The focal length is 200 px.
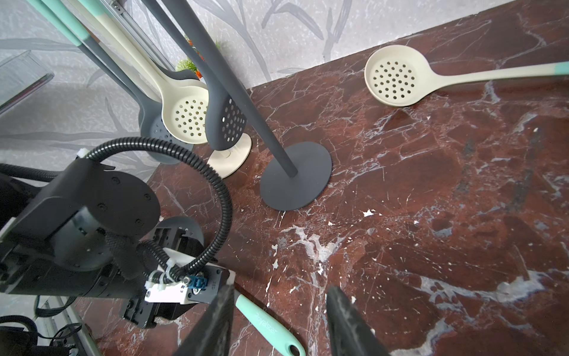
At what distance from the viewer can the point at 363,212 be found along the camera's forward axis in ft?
0.885

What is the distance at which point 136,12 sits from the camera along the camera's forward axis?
0.641 m

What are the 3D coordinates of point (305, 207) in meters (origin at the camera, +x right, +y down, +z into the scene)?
(0.032, 0.043, 0.316)

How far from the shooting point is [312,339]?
21.8cm

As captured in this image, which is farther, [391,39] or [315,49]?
[315,49]

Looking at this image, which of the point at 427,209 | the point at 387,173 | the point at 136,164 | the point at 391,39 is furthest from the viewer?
the point at 136,164

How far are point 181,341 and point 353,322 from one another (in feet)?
1.084

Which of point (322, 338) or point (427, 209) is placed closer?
point (322, 338)

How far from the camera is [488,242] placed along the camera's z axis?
0.651 feet

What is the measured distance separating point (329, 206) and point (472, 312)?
0.551 ft

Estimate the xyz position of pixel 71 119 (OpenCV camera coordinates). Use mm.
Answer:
(-628, -162, 570)

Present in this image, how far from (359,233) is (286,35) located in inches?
20.76

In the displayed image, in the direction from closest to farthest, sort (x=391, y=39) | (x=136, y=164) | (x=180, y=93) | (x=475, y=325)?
(x=475, y=325), (x=180, y=93), (x=391, y=39), (x=136, y=164)

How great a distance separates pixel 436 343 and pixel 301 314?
127mm

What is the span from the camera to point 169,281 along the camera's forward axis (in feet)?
0.631

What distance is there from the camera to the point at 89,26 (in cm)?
29.0

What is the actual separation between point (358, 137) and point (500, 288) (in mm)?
235

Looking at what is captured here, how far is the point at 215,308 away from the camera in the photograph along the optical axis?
7.6cm

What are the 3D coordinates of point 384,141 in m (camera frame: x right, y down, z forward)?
(0.154, -0.052, 0.315)

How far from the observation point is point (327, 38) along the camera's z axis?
20.55 inches

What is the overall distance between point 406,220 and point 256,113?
222mm

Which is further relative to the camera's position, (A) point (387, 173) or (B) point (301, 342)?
(A) point (387, 173)

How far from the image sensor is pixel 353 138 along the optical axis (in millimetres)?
349
